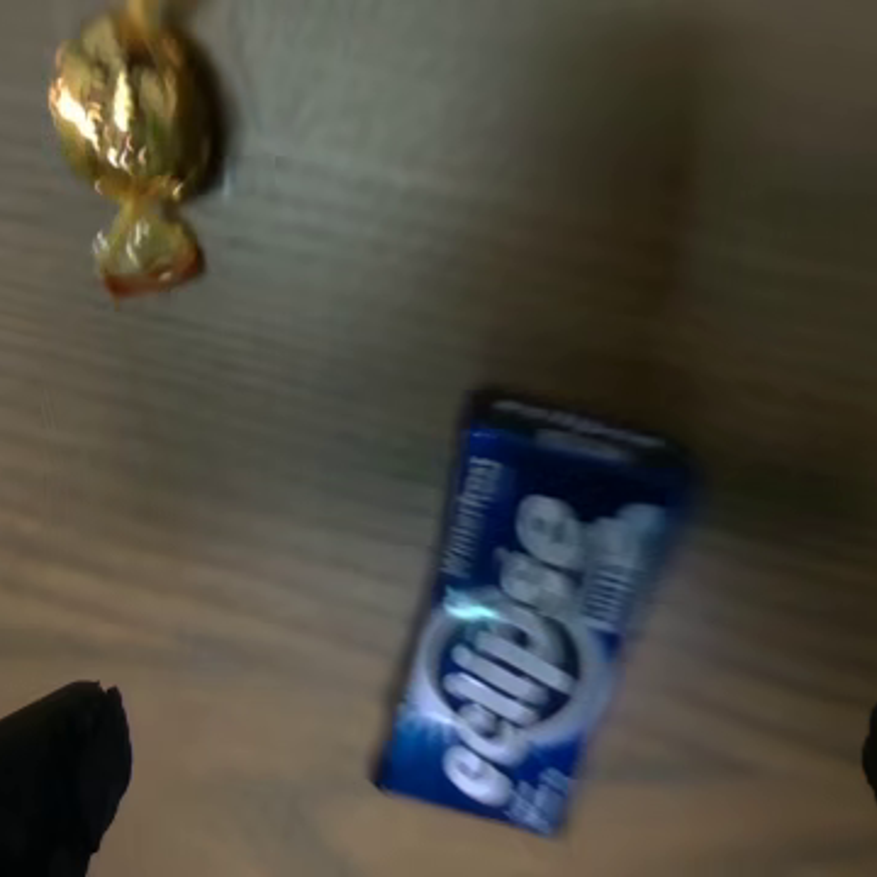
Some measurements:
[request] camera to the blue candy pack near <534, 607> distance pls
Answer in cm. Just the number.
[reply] 14.3
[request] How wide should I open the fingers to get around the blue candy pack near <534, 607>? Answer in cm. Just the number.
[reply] 3.7
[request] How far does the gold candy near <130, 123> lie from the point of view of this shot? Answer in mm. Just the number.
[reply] 117
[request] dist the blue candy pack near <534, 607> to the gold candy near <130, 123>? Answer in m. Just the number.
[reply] 0.101
